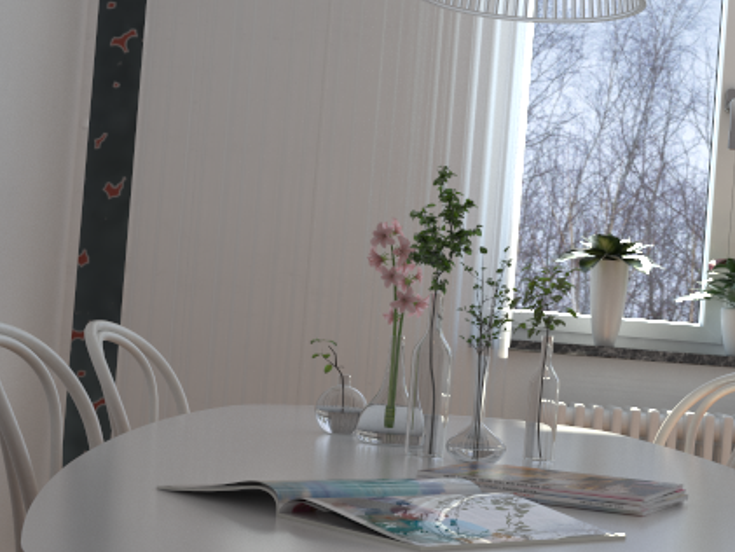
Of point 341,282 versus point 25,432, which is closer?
point 25,432

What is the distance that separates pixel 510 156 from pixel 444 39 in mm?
361

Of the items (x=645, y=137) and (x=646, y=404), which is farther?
(x=645, y=137)

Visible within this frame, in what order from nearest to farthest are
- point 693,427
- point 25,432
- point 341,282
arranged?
point 693,427 → point 25,432 → point 341,282

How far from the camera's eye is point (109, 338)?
2906 millimetres

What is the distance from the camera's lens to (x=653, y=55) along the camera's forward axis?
452 centimetres

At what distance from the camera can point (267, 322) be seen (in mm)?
4181

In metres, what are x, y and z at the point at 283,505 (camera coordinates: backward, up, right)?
(-1.44, -0.21, -0.08)

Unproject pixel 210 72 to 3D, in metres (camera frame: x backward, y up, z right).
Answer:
(-4.17, 0.54, -0.42)

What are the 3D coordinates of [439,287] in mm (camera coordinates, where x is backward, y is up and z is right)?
(-2201, -16, 102)

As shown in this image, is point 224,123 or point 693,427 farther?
point 224,123

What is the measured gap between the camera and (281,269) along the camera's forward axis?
13.6 ft

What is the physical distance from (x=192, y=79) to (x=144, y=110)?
0.16m

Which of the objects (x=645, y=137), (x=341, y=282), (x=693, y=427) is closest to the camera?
(x=693, y=427)

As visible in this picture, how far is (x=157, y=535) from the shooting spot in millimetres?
1284

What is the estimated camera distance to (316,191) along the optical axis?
165 inches

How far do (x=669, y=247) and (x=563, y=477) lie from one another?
279 centimetres

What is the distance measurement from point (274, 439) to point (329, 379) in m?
1.87

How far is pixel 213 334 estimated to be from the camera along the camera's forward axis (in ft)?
13.7

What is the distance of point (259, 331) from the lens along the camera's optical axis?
4.16 metres

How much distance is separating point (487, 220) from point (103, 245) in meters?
1.04

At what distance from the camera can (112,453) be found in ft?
6.35

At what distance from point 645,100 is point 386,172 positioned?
33.8 inches
